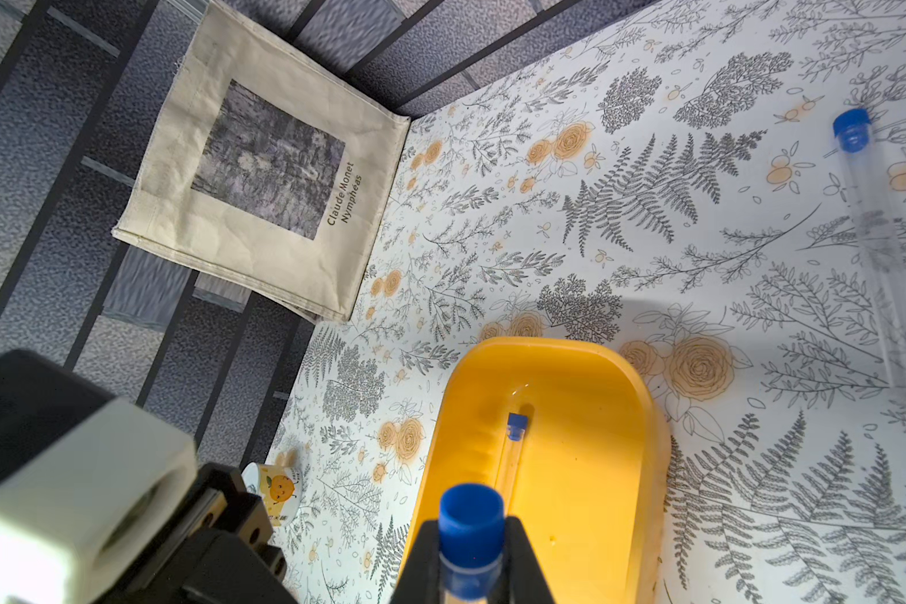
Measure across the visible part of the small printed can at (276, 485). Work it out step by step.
Physical size ≈ 7.7 cm
Edge pixels: (261, 464), (295, 512)
Apparent size = √((295 - 261)² + (512 - 464)²) = 59 px
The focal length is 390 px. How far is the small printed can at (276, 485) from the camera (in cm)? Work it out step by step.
Depth = focal length · physical size / apparent size = 390 · 7.7 / 59 = 50.9 cm
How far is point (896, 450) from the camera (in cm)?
18.2
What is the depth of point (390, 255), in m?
0.580
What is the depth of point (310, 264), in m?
0.592
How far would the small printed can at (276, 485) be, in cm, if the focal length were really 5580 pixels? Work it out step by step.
Depth = focal length · physical size / apparent size = 5580 · 7.7 / 59 = 728.2 cm
